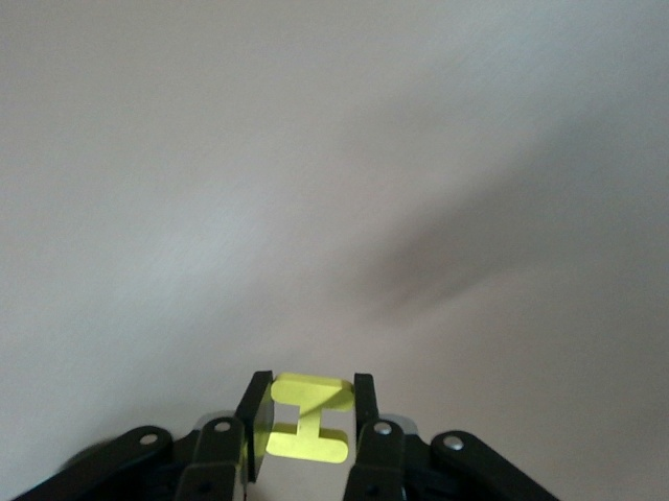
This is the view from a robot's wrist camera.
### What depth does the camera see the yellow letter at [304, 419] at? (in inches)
Approx. 5.9 inches.

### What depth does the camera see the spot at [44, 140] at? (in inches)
Approx. 10.2 inches.

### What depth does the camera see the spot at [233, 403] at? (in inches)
Approx. 11.2 inches.

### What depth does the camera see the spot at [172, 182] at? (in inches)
Approx. 10.2 inches.

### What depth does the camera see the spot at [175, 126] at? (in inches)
Approx. 9.9 inches.

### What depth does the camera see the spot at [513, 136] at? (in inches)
Approx. 9.5 inches.

